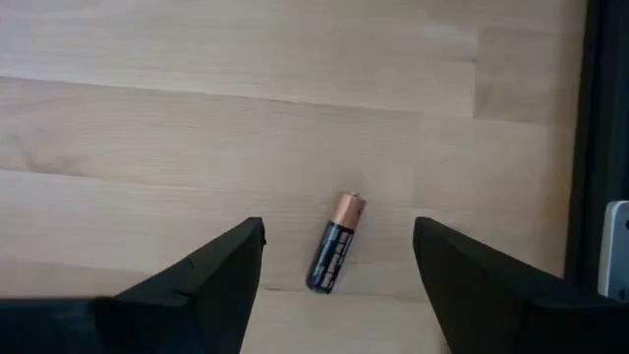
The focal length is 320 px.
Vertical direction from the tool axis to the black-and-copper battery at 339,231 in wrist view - down
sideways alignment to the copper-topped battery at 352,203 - right 1 cm
